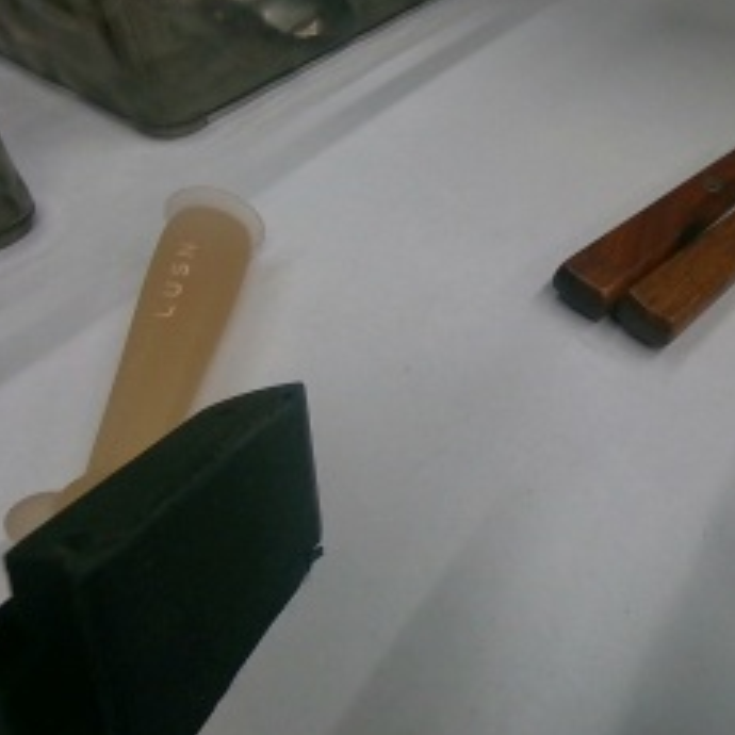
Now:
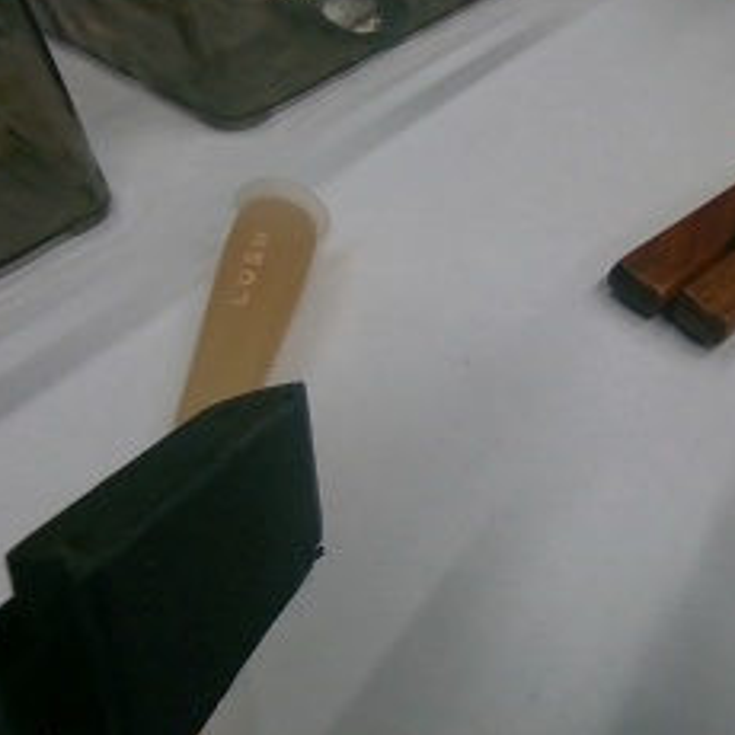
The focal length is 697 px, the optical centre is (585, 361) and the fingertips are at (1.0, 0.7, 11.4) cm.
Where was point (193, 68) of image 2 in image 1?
[122, 75]
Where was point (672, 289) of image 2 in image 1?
[617, 291]
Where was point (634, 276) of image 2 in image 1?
[579, 279]
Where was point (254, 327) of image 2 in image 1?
[181, 340]
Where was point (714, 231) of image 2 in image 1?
[660, 232]
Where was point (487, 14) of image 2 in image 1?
[435, 16]
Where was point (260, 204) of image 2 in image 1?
[189, 214]
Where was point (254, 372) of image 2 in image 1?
[182, 386]
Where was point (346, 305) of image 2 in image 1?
[283, 315]
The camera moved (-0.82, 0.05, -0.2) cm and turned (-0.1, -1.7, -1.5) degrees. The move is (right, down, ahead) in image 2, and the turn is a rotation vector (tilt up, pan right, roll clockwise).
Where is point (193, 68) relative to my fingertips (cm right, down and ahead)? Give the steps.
In image 1: (122, 75)
Lens distortion: small
Without the rotation = (122, 75) rotated by (0.1, 1.7, 1.5) degrees = (158, 67)
Disparity in x = 158 - 193 = -35 px
Pixels from centre = 158 - 585 = -427 px
Depth = (focal length * move right - pixels from centre * move ahead) / disparity = (697 * (-0.82) - (-427) * (-0.2)) / (-35) = (-571.54 - 85.4) / (-35) = -656.94 / (-35) = 18.8 cm
Right of the camera ≈ -10.7 cm
Down from the camera ≈ -8.0 cm
From the fingertips = (right, down, depth) - fingertips = (-10.7, -8.0, 18.8) - (1.0, 0.7, 11.4) = (-11.7, -8.7, 7.4) cm
Is that point where the fingertips would close? no
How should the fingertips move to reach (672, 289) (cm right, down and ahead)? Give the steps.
In image 1: (617, 291)
Lens distortion: small
Without the rotation = (617, 291) rotated by (0.1, 1.7, 1.5) degrees = (640, 291)
Disparity in x = 640 - 672 = -32 px
Pixels from centre = 640 - 585 = 55 px
Depth = (focal length * move right - pixels from centre * move ahead) / disparity = (697 * (-0.82) - 55 * (-0.2)) / (-32) = (-571.54 - (-11)) / (-32) = -560.54 / (-32) = 17.5 cm
Right of the camera = (x - centre x) * depth / focal length = (672 - 585) * 17.5 / 697 = 2.2 cm
Down from the camera = (y - centre y) * depth / focal length = (289 - 361) * 17.5 / 697 = -1.8 cm
From the fingertips = (right, down, depth) - fingertips = (2.2, -1.8, 17.5) - (1.0, 0.7, 11.4) = (1.2, -2.5, 6.1) cm
Is that point where the fingertips would close? no
